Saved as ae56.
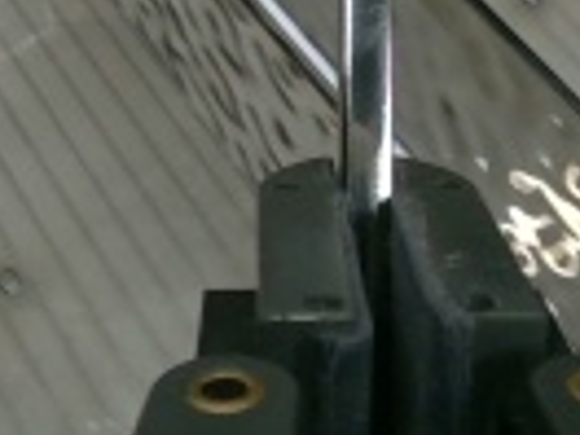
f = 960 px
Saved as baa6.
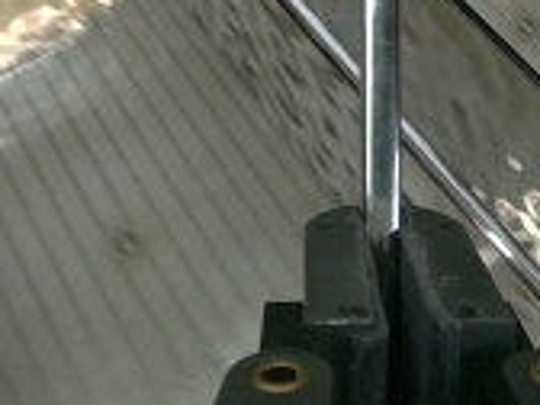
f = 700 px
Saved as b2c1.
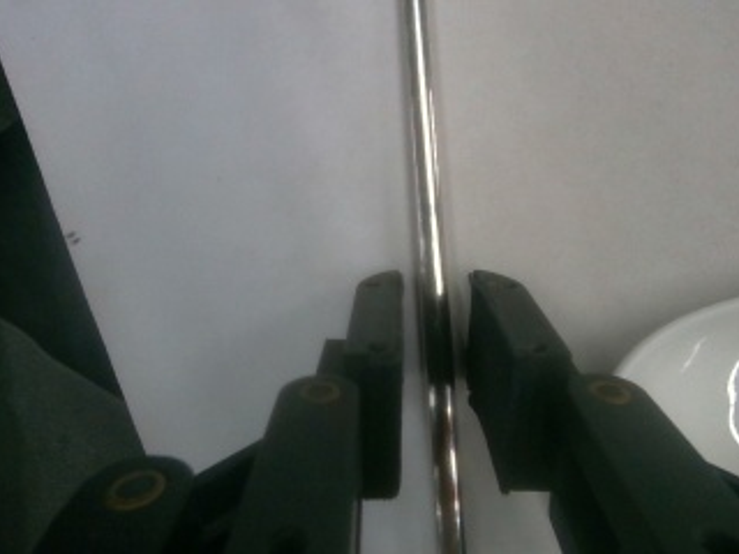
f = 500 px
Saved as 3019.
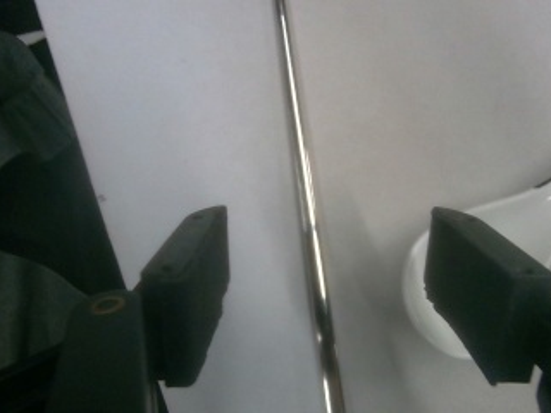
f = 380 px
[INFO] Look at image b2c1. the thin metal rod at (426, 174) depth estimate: 4.3 inches
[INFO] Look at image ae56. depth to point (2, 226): 10.6 inches
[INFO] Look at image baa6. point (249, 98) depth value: 11.5 inches
